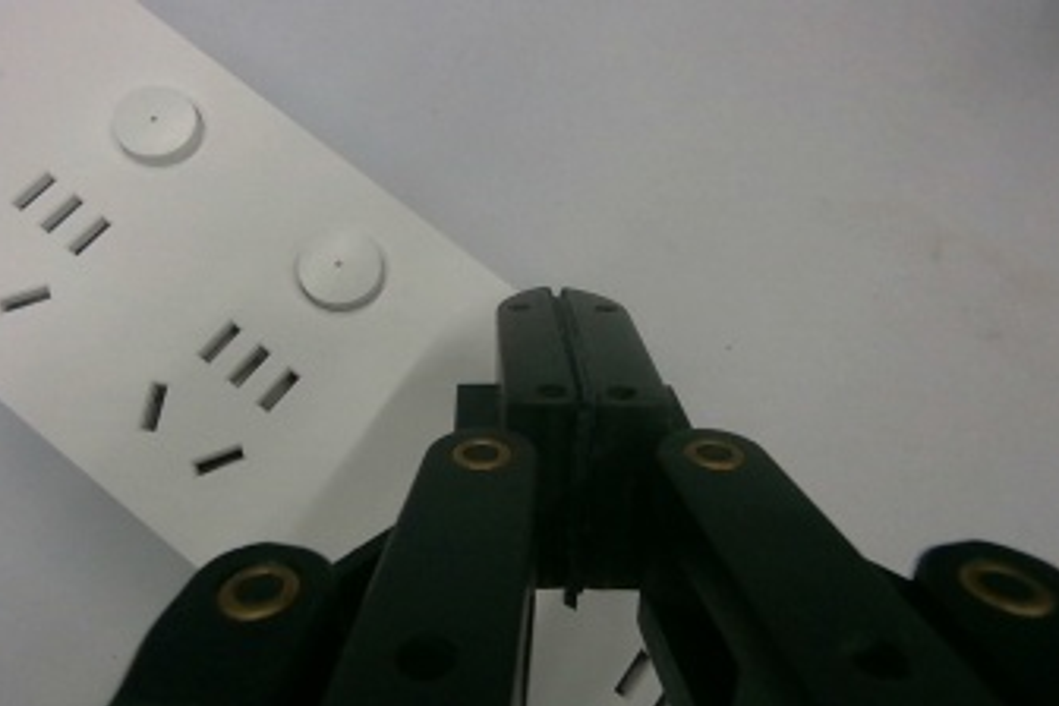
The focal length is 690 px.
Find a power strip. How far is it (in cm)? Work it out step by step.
Position in the image: (200, 300)
Edge pixels: (23, 416), (266, 106)
Apparent size = sqrt((266 - 23)**2 + (416 - 106)**2) = 394 px
True size ~ 6.6 cm
Distance = focal length * true size / apparent size = 690 * 6.6 / 394 = 11.6 cm
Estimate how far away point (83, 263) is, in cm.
11.3
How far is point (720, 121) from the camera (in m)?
0.170
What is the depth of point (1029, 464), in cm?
15.5
